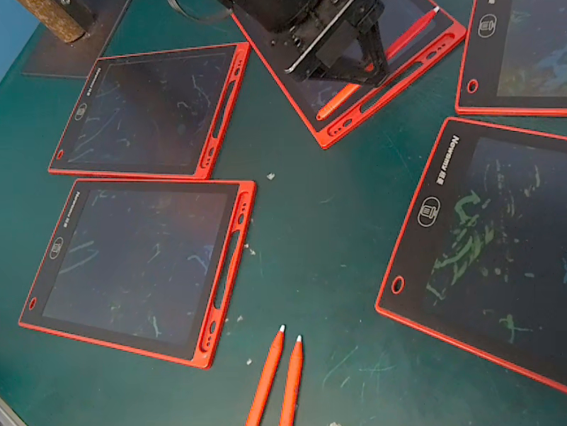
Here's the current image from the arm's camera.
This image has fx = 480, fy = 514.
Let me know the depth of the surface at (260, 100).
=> I'd estimate 447 mm.
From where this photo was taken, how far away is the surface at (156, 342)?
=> I'd say 390 mm.
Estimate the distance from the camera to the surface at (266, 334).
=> Maybe 350 mm.
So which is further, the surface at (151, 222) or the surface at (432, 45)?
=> The surface at (151, 222), it's more distant.
